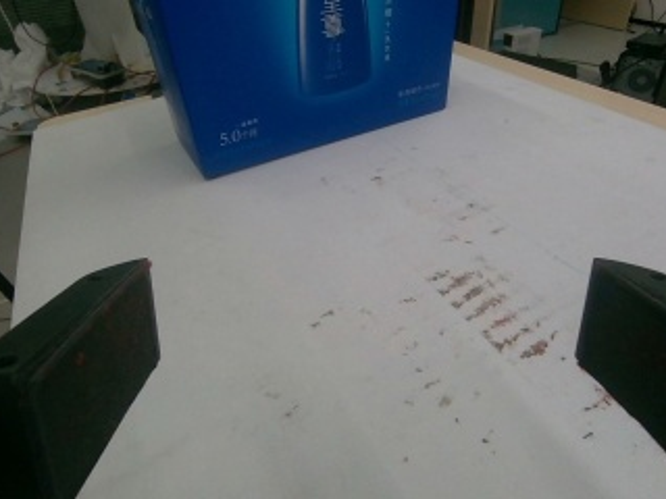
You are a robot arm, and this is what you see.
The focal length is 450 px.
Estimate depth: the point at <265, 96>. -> 382 mm
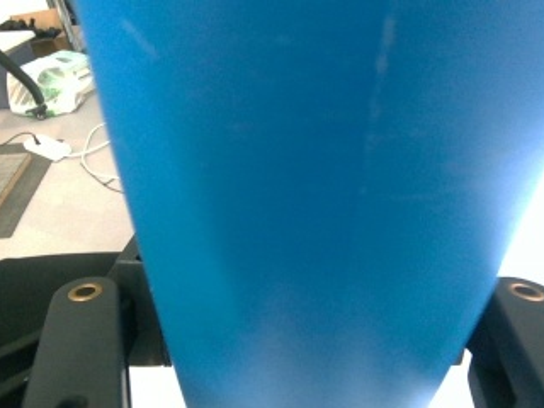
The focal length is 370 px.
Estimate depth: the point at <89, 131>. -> 2181 mm
